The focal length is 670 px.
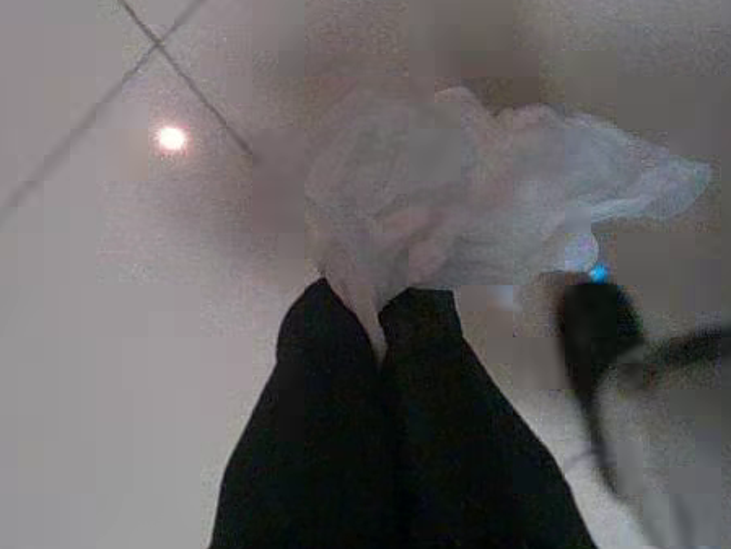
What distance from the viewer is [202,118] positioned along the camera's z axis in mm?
636

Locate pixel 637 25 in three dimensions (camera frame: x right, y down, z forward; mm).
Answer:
(229, -211, 575)

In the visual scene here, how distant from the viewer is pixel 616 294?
56.3 centimetres

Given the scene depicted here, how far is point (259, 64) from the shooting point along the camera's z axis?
2.041 ft

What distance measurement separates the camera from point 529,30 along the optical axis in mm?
585

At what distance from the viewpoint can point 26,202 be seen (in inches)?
27.40

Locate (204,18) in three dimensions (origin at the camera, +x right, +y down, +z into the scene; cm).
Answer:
(-15.8, -25.0, 63.1)

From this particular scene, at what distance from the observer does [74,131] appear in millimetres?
669

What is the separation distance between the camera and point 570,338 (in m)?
0.567

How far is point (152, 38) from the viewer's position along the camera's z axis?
643mm

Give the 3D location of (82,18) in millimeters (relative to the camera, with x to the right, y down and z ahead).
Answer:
(-294, -265, 658)

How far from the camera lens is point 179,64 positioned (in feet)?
2.094

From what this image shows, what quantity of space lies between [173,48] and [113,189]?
15.6 centimetres
